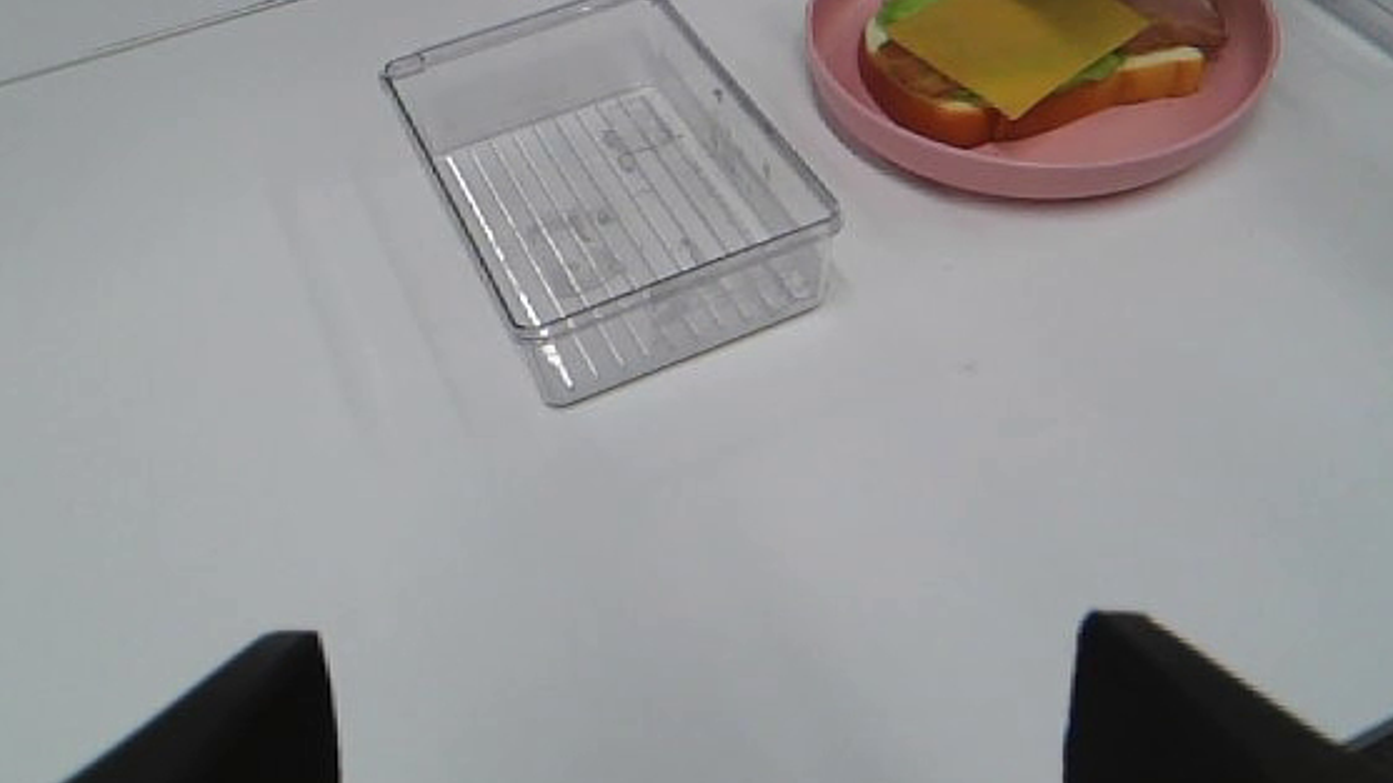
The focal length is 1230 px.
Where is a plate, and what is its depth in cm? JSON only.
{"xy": [1129, 148], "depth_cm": 54.4}
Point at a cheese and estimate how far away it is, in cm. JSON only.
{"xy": [1024, 31], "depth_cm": 55.8}
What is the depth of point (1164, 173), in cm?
51.8
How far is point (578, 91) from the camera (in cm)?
59.5
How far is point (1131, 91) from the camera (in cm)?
55.6
